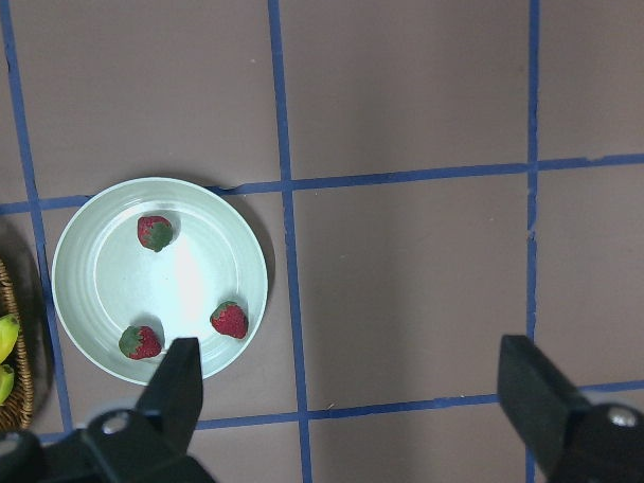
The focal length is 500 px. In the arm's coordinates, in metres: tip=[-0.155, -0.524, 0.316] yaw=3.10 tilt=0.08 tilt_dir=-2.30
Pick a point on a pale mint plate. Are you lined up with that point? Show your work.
Pale mint plate: at (112, 284)
Where the gripper would land: (316, 220)
Gap right in the picture ≈ -0.195 m
Gap up in the picture ≈ -0.057 m
Picture right, in the arm's axes = (cos(yaw), sin(yaw)) = (cos(3.10), sin(3.10)) = (-0.999, 0.042)
Picture up, in the arm's axes = (-sin(yaw), cos(yaw)) = (-0.042, -0.999)
Move = gap right × picture right + gap up × picture up = -0.195 × (-0.999, 0.042) + (-0.057) × (-0.042, -0.999) = (0.197, 0.049) m
New position = tip + move = (-0.155, -0.524) + (0.197, 0.049) = (0.042, -0.475) m
Length of the move = √(0.197² + 0.049²) = 0.203 m
Lined up (within 0.02 m)? 0.203 ≥ 0.02, so no
